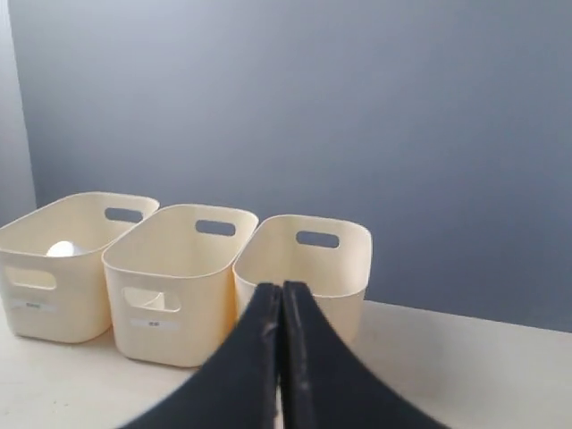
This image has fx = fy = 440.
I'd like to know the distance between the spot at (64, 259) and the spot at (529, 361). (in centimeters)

66.1 centimeters

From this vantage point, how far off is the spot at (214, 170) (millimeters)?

1116 millimeters

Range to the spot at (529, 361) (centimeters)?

64.2 centimeters

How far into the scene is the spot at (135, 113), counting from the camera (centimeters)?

111.9 centimeters

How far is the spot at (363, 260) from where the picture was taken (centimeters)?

65.8 centimeters

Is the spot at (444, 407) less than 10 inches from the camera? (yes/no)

no

